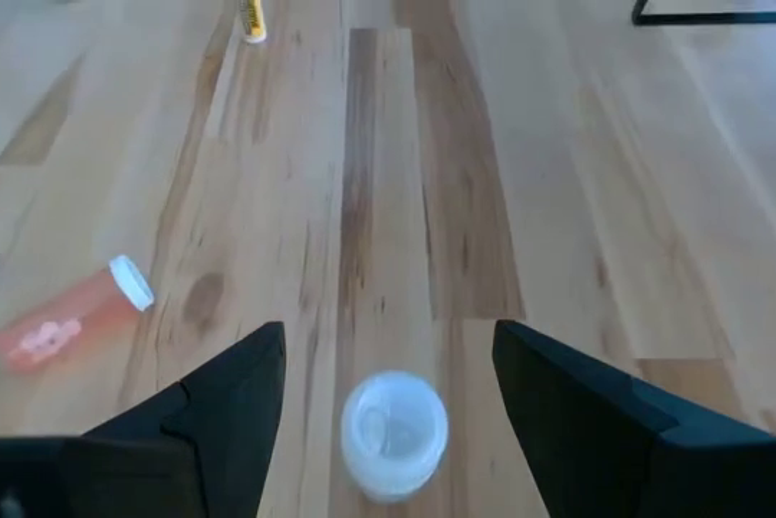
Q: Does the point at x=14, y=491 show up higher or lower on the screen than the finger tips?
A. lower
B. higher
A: A. lower
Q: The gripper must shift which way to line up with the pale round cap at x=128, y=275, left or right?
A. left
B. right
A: A. left
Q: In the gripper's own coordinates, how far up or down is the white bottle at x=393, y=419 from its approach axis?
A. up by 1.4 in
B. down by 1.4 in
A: B. down by 1.4 in
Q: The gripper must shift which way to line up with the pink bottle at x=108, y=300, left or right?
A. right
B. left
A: B. left
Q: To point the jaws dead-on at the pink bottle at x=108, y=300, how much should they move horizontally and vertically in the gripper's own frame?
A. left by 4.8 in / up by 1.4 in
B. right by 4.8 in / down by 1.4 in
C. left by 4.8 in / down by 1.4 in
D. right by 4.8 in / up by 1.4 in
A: C. left by 4.8 in / down by 1.4 in
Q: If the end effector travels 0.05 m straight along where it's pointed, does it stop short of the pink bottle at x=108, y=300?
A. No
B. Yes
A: B. Yes
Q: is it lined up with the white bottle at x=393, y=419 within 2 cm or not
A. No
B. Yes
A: A. No
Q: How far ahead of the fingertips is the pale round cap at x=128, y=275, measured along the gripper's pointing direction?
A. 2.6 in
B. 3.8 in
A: B. 3.8 in
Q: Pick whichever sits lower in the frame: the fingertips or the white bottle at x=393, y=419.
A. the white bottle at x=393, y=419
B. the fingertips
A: A. the white bottle at x=393, y=419
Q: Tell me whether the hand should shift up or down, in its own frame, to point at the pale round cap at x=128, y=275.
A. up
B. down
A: B. down
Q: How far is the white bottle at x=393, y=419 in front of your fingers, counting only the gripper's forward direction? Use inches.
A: 0.6 in
